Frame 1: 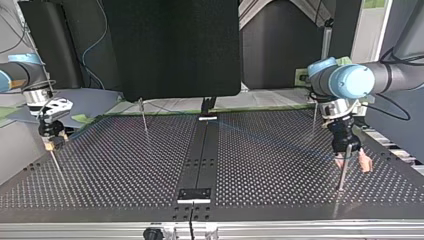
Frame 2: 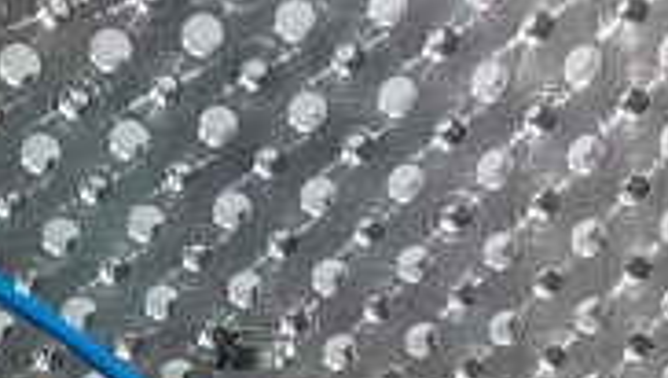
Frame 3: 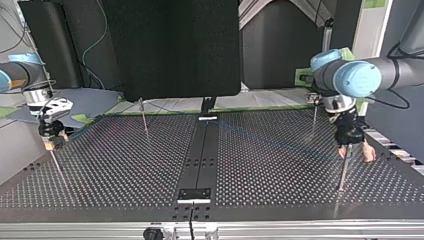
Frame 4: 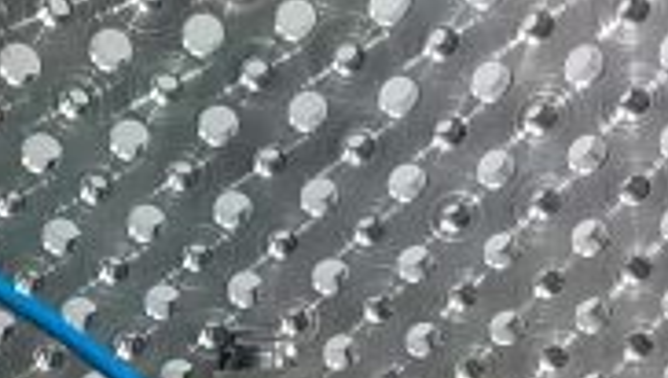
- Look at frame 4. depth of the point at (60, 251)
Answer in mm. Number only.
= 243
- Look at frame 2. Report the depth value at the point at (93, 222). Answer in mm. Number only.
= 242
